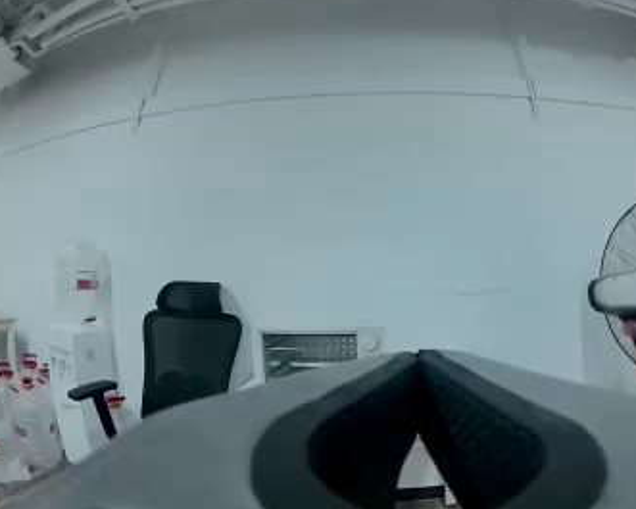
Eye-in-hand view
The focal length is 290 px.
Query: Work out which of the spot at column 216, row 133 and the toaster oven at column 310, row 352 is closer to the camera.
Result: toaster oven at column 310, row 352
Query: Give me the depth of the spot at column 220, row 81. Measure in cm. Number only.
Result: 170
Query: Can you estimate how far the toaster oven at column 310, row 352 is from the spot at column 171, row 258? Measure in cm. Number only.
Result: 103
